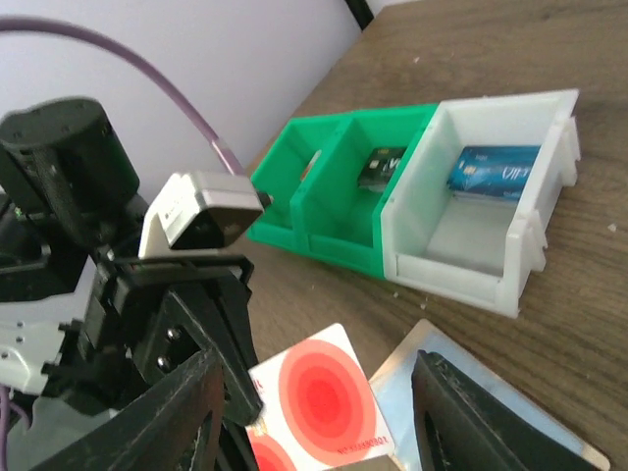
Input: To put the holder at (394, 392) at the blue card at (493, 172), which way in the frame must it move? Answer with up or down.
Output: up
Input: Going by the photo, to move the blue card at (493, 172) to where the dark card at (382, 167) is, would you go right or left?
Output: left
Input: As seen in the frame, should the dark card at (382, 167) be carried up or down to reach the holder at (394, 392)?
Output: down
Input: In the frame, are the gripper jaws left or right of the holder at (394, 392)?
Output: left
